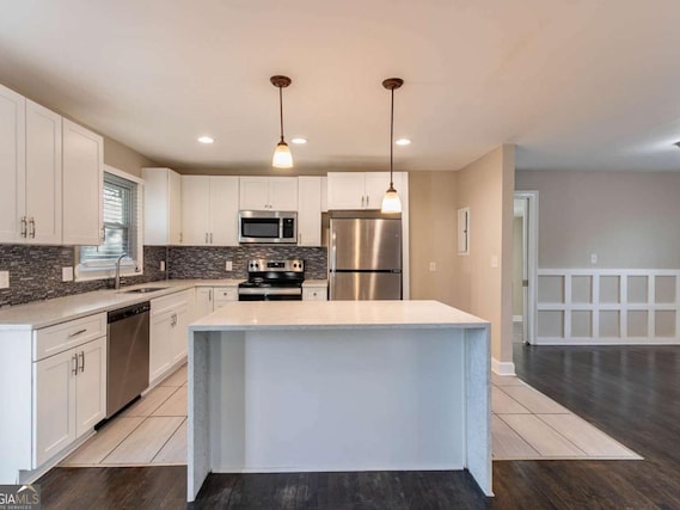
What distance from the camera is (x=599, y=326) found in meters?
4.96

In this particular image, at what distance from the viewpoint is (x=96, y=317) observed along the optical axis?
2.49 metres

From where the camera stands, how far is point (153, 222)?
14.1ft

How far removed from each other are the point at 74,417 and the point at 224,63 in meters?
2.28

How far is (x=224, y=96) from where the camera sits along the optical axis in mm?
2652

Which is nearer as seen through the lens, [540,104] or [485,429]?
[485,429]

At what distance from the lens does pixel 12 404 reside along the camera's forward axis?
1.97 meters

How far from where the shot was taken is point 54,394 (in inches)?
83.1

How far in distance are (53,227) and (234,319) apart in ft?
4.93

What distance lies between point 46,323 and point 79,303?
0.68 m

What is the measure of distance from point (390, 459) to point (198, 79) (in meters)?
2.58

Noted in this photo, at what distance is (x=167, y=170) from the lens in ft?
14.2

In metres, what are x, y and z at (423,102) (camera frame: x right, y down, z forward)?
(0.60, -1.10, 2.71)

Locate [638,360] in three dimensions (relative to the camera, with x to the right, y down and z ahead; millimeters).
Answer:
(3415, 1201, 4251)

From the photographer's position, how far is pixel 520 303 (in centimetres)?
661

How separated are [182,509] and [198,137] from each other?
300cm

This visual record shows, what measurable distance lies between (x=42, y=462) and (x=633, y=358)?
5470 millimetres

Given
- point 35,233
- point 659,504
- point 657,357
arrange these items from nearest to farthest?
point 659,504
point 35,233
point 657,357

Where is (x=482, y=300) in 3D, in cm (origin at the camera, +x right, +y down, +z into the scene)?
(159, 51, 419)

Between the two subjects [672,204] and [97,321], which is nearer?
[97,321]

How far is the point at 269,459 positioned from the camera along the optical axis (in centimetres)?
217

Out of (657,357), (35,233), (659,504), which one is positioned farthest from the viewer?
(657,357)

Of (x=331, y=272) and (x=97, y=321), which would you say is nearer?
(x=97, y=321)
